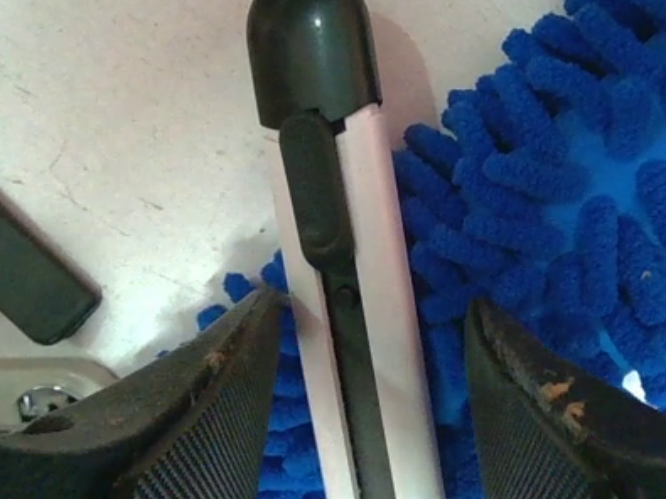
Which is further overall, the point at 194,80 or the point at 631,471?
the point at 194,80

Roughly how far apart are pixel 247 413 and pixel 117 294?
9.8 centimetres

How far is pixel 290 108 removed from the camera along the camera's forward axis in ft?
0.45

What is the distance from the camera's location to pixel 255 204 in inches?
7.10

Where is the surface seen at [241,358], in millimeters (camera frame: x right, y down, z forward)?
(-15, 17, 109)

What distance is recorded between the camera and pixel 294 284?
14.5cm

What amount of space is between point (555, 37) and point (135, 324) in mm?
138

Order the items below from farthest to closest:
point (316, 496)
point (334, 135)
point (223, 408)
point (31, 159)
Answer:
1. point (31, 159)
2. point (316, 496)
3. point (334, 135)
4. point (223, 408)

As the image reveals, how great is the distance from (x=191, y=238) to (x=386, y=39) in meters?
0.07

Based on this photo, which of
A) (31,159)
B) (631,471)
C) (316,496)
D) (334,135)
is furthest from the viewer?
(31,159)

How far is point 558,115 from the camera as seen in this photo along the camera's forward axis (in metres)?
0.14

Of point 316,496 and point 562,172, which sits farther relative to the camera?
point 316,496

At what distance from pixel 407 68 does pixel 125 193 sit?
0.08m

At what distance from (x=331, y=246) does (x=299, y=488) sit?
0.213 ft

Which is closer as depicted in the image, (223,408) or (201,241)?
(223,408)

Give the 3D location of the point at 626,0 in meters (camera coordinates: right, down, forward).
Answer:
(0.062, -0.053, 0.135)

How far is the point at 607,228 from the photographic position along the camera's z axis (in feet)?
0.45

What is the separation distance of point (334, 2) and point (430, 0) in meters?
0.04

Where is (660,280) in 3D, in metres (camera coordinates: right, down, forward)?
(0.066, 0.006, 0.131)

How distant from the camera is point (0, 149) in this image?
0.19m

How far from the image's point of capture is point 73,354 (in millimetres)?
206

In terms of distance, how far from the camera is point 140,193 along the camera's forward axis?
7.32 inches

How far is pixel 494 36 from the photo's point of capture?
156 millimetres
